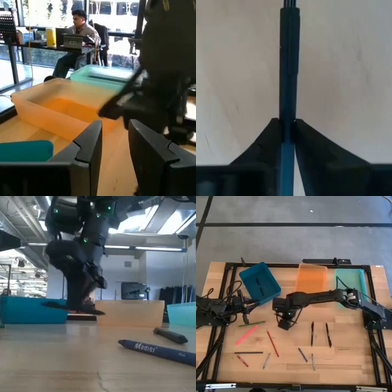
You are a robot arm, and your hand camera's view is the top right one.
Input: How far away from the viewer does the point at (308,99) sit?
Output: about 13.7cm
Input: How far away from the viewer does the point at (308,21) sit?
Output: about 13.0cm
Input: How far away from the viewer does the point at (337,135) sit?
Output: about 14.0cm
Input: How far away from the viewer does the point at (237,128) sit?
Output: about 14.4cm
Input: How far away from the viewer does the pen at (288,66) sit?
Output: about 9.8cm
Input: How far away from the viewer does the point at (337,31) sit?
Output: about 13.0cm
